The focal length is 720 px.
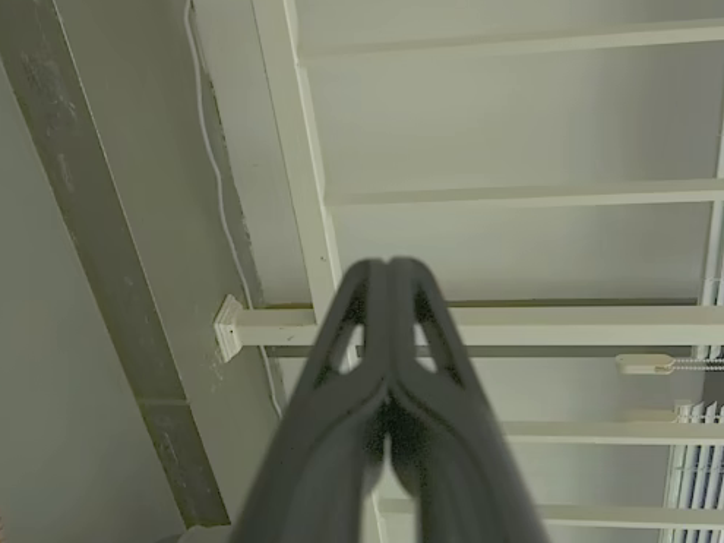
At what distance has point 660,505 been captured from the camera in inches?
49.90

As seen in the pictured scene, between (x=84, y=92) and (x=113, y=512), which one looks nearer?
(x=84, y=92)

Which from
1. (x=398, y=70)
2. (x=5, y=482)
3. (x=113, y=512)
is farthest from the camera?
(x=398, y=70)

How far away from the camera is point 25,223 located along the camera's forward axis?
2.367 ft

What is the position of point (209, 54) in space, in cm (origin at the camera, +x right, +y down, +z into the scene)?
(-22.4, -32.0, 103.3)

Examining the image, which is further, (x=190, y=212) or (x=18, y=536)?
(x=190, y=212)

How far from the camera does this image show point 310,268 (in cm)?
94.4

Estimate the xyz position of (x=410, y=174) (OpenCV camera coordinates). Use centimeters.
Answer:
(7.5, -15.4, 112.1)

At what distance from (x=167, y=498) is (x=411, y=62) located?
712 millimetres

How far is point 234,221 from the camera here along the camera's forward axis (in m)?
1.107

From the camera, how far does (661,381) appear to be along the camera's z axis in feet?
3.771

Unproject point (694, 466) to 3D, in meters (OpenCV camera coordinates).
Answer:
(0.540, 0.316, 1.170)

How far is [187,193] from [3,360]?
1.111 ft

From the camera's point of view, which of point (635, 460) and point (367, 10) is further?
point (635, 460)

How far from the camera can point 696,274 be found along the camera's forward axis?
1.093 metres

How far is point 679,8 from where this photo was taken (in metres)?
0.927

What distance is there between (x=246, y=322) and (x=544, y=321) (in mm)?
420

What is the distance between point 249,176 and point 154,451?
1.450ft

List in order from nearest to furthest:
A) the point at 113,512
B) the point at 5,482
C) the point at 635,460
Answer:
the point at 5,482, the point at 113,512, the point at 635,460

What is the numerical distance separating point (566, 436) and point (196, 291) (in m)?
0.578

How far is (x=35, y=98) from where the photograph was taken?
2.318 feet

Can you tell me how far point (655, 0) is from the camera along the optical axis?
0.926 m

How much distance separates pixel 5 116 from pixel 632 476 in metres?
1.112
